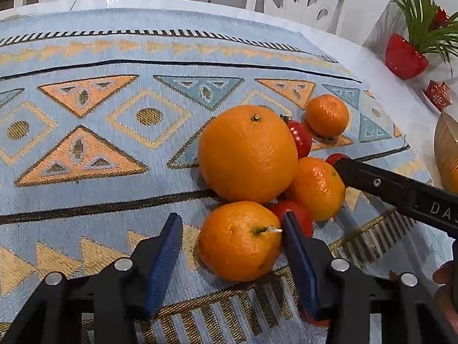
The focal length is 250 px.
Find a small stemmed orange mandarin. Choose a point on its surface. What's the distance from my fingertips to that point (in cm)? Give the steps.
Where the fingertips would meet: pixel (229, 221), depth ≈ 13.1 cm
Small stemmed orange mandarin: pixel (240, 240), depth ≈ 10.2 cm
Forward = object depth - fingertip depth = 10.2 - 13.1 = -2.9 cm
Right of the fingertips ≈ 0.5 cm
Down from the fingertips ≈ 0.1 cm
Total distance = √(forward² + right² + down²) = √((-2.9)² + 0.5² + 0.1²) = 2.9 cm
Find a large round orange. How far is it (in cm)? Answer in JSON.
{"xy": [247, 154], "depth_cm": 12.0}
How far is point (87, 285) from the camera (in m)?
0.065
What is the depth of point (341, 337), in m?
0.044
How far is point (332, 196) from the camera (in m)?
0.144
